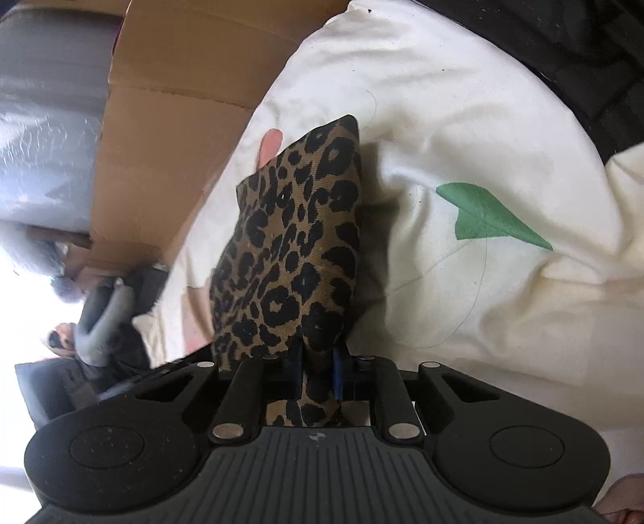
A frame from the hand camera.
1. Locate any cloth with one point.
(294,250)
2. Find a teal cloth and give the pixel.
I can't spot any teal cloth.
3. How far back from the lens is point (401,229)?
155 mm
